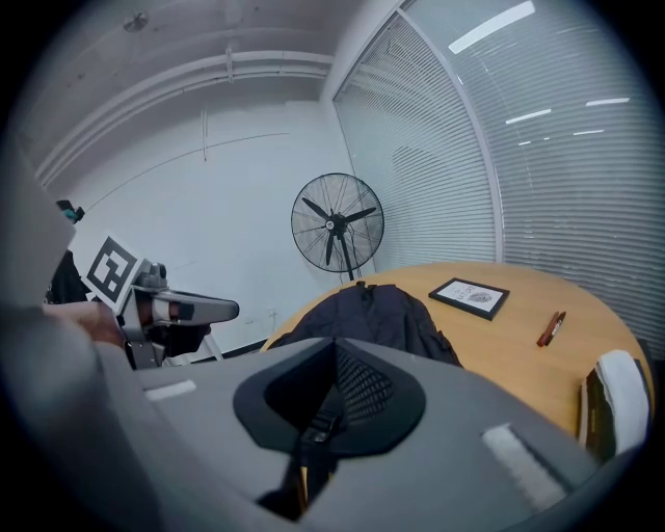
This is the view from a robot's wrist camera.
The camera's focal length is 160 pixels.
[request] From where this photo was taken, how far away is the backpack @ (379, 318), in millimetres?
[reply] The depth is 358 mm.
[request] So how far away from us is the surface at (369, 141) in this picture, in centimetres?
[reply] It's 105.0 cm away.
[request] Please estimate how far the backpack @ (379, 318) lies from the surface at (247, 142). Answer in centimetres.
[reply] I get 184.3 cm.
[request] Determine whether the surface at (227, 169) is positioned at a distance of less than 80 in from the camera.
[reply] Yes.
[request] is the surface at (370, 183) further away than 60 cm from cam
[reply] Yes.
